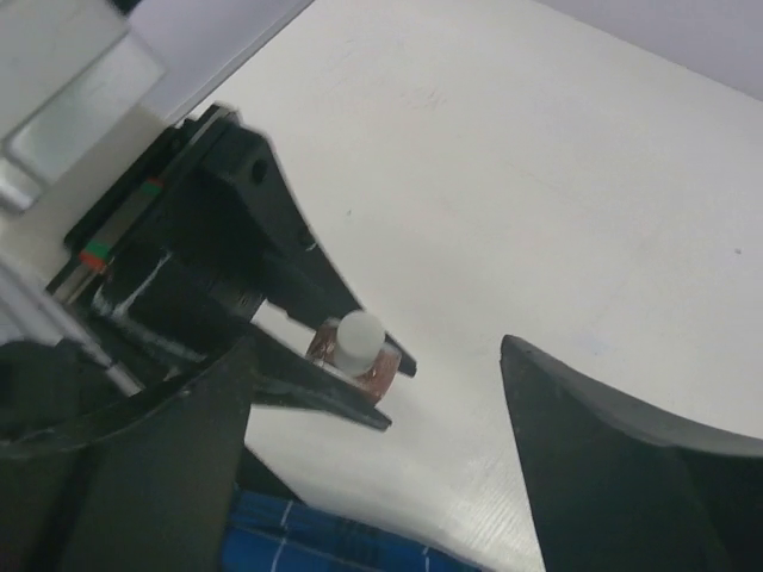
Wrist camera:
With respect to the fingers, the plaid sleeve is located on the left.
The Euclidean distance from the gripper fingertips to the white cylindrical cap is 0.7cm.
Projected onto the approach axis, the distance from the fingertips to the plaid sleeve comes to 0.9cm.
